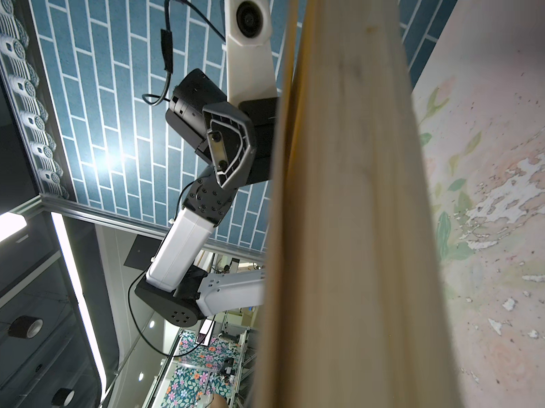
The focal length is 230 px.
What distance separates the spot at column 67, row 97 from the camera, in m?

Estimated at 0.624 meters.

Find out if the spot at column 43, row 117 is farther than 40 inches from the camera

nope

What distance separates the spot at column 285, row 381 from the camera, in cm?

Around 6.8 centimeters.

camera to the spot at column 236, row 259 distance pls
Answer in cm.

81.8 centimeters from the camera.

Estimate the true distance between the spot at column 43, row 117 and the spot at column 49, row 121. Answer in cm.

I get 1.5 centimeters.

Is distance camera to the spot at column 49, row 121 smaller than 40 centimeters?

nope

